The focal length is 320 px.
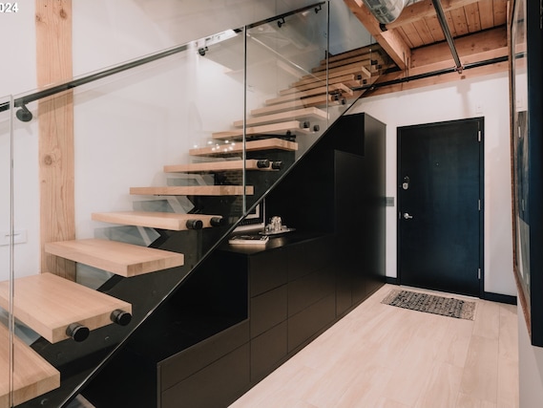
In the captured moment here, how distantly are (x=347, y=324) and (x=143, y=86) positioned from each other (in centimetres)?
284

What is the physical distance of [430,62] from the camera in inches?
171

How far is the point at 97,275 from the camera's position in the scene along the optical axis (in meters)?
1.83

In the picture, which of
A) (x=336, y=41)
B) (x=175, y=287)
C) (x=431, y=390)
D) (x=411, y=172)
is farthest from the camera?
(x=411, y=172)

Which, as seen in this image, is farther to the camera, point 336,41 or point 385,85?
point 385,85

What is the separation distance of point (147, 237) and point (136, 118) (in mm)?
940

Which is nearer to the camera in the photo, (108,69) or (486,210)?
(108,69)

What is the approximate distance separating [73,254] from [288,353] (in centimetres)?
173

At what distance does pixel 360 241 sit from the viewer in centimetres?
383

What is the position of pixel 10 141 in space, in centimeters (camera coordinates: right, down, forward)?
(-120, -29, 149)

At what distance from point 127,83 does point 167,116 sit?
340 millimetres

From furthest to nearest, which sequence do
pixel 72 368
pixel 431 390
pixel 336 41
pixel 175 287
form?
pixel 336 41 > pixel 431 390 > pixel 175 287 > pixel 72 368

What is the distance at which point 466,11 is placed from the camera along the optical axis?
357cm

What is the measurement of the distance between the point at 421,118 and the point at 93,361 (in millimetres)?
4430

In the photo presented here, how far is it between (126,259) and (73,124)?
1077mm

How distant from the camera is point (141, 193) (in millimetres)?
2387

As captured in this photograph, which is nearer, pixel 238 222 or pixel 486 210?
pixel 238 222

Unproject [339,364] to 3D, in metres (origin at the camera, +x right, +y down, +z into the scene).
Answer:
(0.54, 1.27, 2.48)

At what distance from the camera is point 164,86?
239cm

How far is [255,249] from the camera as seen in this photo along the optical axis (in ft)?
7.83

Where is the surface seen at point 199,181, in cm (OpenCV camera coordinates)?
(-51, -17, 230)

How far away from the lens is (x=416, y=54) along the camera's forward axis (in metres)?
4.45

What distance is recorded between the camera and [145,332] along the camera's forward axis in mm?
1972
